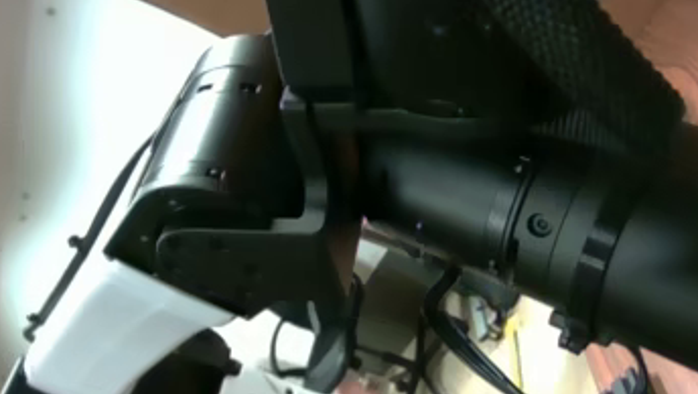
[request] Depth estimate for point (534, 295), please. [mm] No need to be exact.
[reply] 173mm
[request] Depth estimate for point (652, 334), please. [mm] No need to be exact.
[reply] 154mm
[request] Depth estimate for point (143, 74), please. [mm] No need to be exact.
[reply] 2396mm
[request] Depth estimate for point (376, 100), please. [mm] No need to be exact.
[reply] 162mm
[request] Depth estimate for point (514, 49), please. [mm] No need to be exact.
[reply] 136mm
